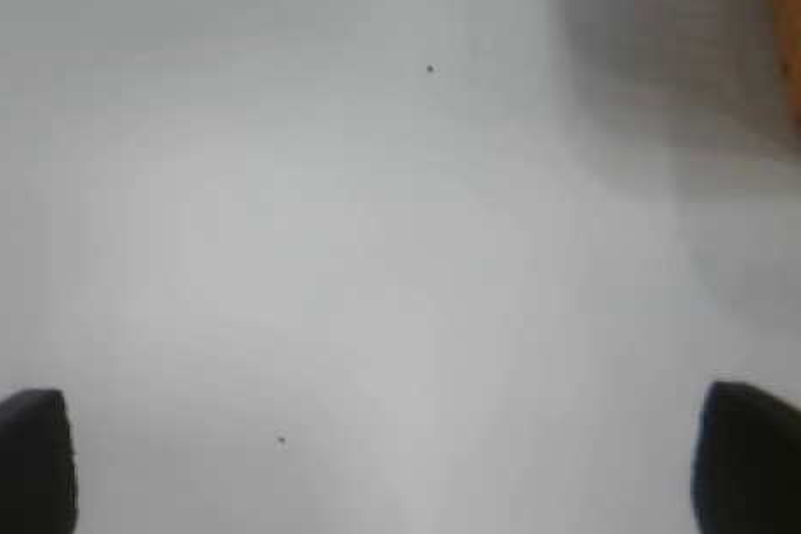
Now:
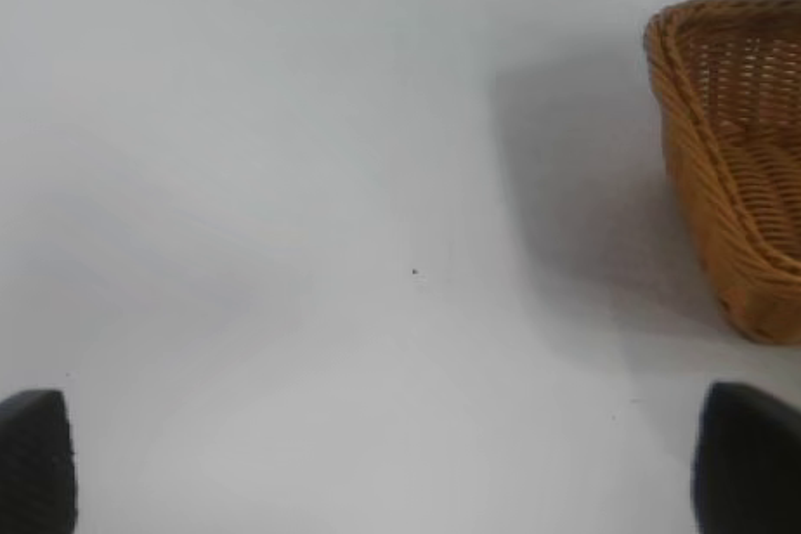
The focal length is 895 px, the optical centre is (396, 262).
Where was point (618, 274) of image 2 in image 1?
[676, 71]
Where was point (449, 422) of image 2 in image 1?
[467, 258]
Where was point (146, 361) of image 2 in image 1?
[117, 176]
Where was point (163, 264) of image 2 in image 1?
[129, 48]
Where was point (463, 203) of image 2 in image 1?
out of view
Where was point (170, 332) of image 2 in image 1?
[143, 138]
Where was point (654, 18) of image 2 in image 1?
out of view
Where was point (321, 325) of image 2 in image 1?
[320, 133]
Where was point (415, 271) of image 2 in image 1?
[432, 63]
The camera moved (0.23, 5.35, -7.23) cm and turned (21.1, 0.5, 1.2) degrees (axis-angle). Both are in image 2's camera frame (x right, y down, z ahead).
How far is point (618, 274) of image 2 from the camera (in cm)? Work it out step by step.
Match in image 1: (676, 71)
Lens distortion: small
Without the rotation = (676, 71) rotated by (-21.1, -0.5, -1.2) degrees = (664, 399)
Disparity in y = 399 - 274 = 125 px
Pixels from centre = 399 - 262 = 137 px
Depth = (focal length × move down - pixels from centre × move ahead) / disparity = (895 × 5.35 - 137 × (-7.23)) / 125 = (4788.25 - (-990.51)) / 125 = 5778.76 / 125 = 46.2 cm
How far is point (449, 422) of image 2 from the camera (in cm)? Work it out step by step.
Match in image 1: (467, 258)
Lens distortion: small
Without the rotation = (467, 258) rotated by (-21.1, -0.5, -1.2) degrees = (467, 601)
Disparity in y = 601 - 422 = 179 px
Pixels from centre = 601 - 262 = 339 px
Depth = (focal length × move down - pixels from centre × move ahead) / disparity = (895 × 5.35 - 339 × (-7.23)) / 179 = (4788.25 - (-2450.97)) / 179 = 7239.22 / 179 = 40.4 cm
